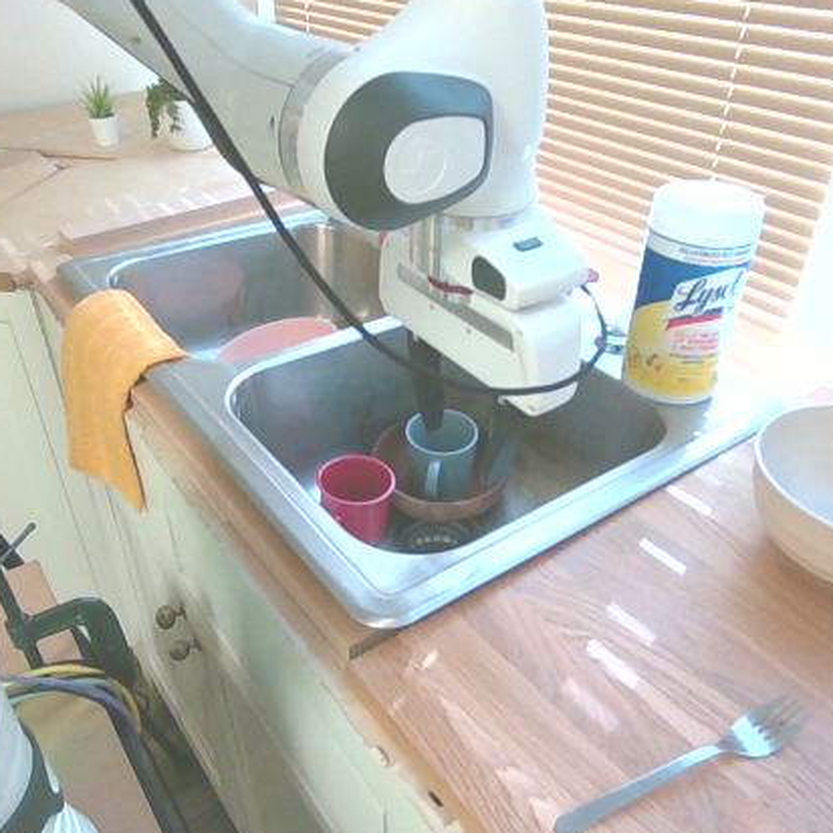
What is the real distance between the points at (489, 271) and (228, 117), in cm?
18.3
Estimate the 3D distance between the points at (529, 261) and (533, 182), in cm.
5.4
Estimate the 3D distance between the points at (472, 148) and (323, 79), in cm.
8.8
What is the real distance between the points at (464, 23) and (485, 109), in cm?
4.7
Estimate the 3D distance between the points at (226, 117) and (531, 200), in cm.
19.6
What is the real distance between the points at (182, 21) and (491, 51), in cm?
16.9
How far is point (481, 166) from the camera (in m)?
0.452
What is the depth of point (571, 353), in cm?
52.1
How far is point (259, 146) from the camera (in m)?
0.467
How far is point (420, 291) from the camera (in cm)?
60.4
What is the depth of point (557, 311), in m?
0.508
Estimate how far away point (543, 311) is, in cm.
50.5
